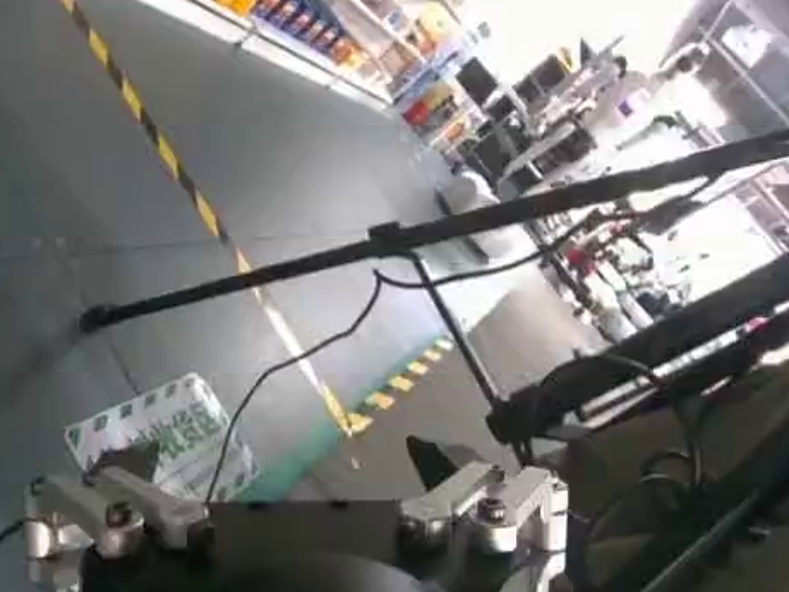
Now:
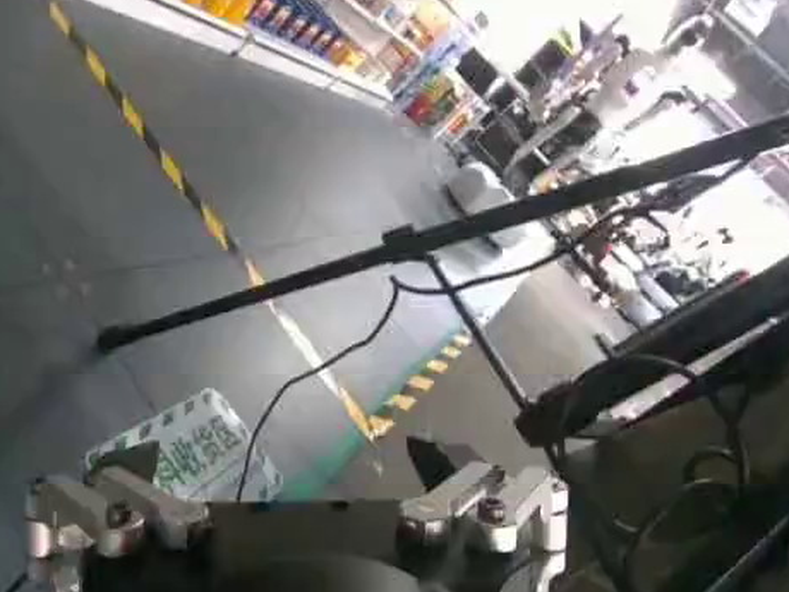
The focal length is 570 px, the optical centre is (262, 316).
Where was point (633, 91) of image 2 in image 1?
[628, 112]
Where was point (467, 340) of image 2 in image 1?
[449, 346]
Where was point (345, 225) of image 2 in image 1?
[336, 224]
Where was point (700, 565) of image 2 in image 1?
[649, 558]
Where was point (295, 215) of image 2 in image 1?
[288, 210]
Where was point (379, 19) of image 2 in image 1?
[384, 22]
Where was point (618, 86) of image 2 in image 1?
[613, 106]
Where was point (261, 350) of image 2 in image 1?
[244, 337]
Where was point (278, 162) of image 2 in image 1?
[274, 156]
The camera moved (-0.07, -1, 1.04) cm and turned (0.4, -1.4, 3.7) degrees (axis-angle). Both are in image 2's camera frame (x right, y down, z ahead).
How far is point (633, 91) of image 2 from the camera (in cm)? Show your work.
In image 1: (628, 112)
Lens distortion: small
Without the rotation = (628, 112) rotated by (-0.4, 1.4, -3.7) degrees = (633, 89)
Shift in y = 89 - 91 = -2 px, too small to triangulate
Depth: about 292.7 cm
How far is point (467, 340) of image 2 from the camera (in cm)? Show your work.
In image 1: (449, 346)
Lens distortion: small
Without the rotation = (449, 346) rotated by (-0.4, 1.4, -3.7) degrees = (466, 338)
Shift in y = 338 - 340 = -2 px, too small to triangulate
Depth: about 209.2 cm
